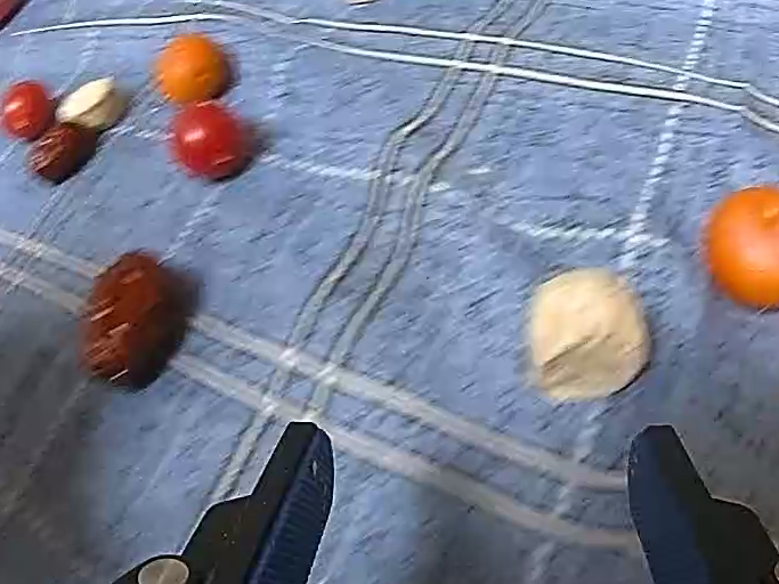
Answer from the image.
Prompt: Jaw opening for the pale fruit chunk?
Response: 0.03 m

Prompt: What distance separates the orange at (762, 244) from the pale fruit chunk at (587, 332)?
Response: 0.05 m

